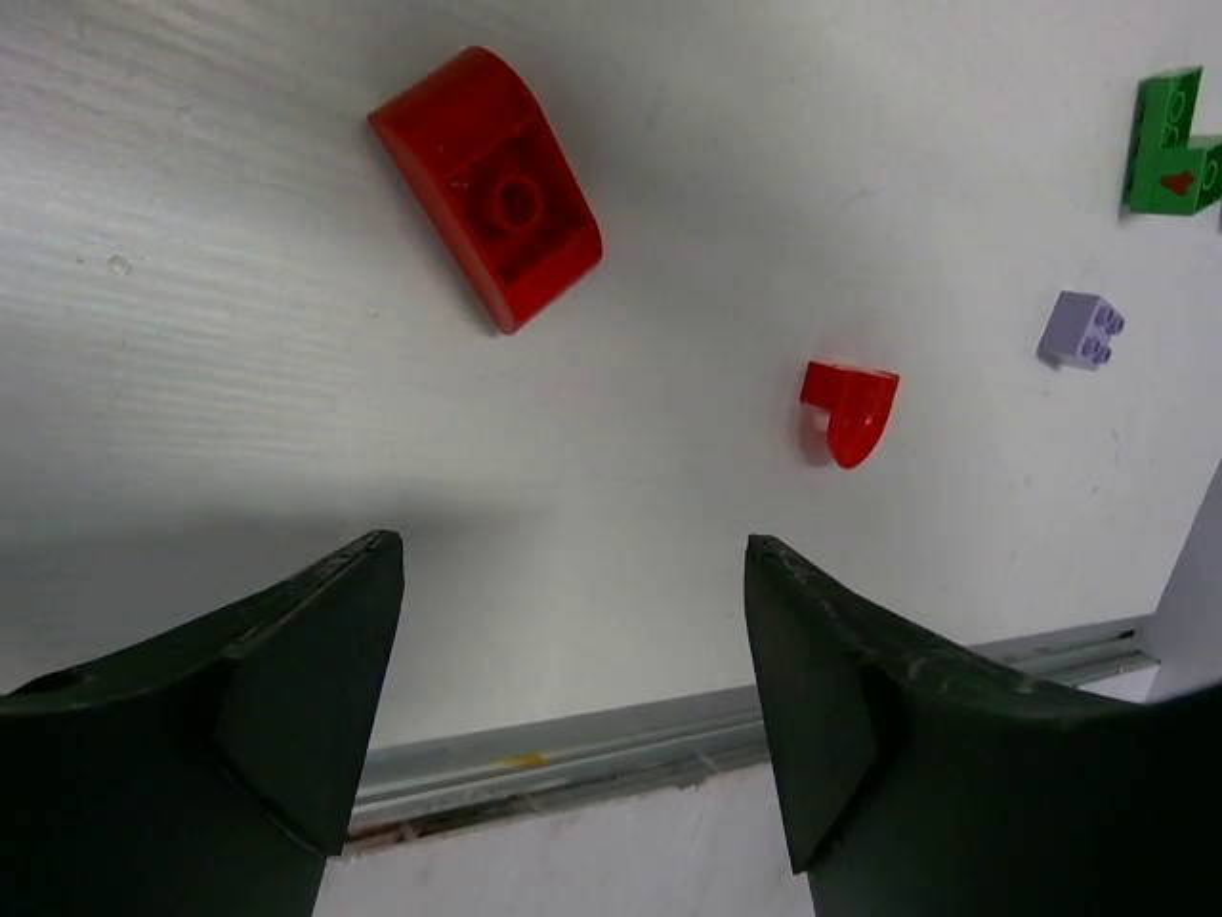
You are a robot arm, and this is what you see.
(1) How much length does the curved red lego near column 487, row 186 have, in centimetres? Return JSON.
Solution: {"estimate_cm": 5.9}
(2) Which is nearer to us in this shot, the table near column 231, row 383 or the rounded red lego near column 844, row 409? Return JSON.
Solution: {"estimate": "table"}
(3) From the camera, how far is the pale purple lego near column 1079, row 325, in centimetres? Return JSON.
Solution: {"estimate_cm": 37.2}
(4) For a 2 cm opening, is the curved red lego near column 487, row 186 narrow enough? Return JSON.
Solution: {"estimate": false}
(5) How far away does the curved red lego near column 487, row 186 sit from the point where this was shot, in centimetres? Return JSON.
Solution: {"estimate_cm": 17.4}
